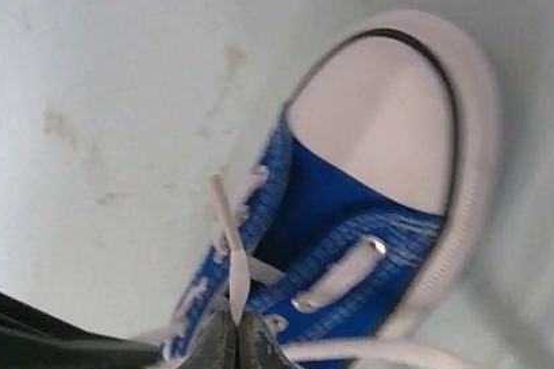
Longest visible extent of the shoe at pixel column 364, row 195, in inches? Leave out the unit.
5.0
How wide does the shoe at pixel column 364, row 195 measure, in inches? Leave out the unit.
3.2
